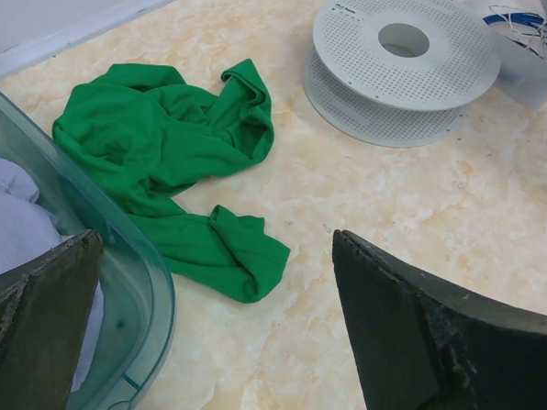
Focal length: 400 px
(1) If you covered the right half of this photo with your hand, would most of the pale perforated spool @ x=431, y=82 still be visible?
Solution: no
(2) Which side edge of the image is the pale perforated spool not close to, right or left?
Solution: left
(3) Which half of a non-mirrored copy of this photo contains the part of the green cloth @ x=153, y=134, right or left?
Solution: left
